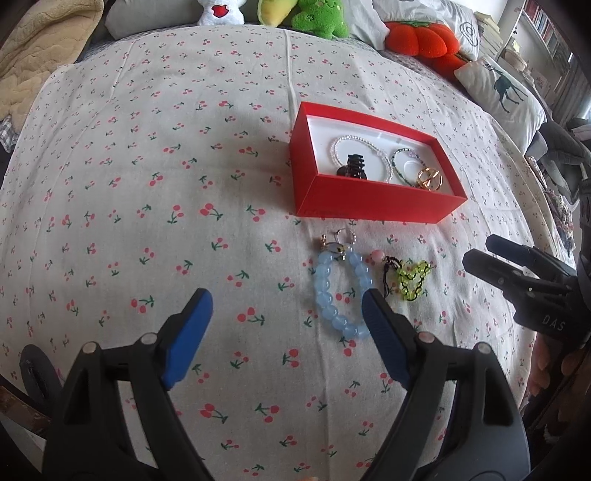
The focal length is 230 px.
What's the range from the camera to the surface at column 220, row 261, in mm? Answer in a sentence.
The range from the camera to the surface at column 220, row 261 is 157 millimetres.
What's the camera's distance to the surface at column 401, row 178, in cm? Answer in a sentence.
The camera is separated from the surface at column 401, row 178 by 19.5 centimetres.
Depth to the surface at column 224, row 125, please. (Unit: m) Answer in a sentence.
Looking through the camera, the surface at column 224, row 125 is about 0.220 metres away.
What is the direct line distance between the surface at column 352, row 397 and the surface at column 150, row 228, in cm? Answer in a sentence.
The distance of the surface at column 352, row 397 from the surface at column 150, row 228 is about 19.7 centimetres.
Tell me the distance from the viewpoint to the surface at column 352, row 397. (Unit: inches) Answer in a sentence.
The camera sees the surface at column 352, row 397 at a depth of 5.0 inches.
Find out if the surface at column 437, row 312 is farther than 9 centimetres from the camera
yes
